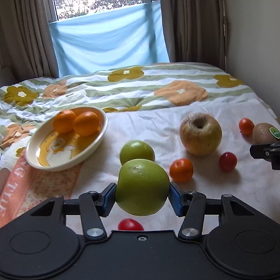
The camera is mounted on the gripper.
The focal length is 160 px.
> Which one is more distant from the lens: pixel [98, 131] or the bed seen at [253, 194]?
Pixel [98, 131] sits farther back.
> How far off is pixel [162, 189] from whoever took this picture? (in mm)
It's roughly 122 mm from the lens.
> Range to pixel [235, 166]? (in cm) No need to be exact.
Pixel [235, 166] sits about 23 cm away.
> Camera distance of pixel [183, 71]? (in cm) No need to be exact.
I'd say 103 cm.
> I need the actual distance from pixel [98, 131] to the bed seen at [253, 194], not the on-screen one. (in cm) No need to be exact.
My estimate is 32 cm.
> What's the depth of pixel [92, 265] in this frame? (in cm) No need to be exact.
About 4 cm from the camera.
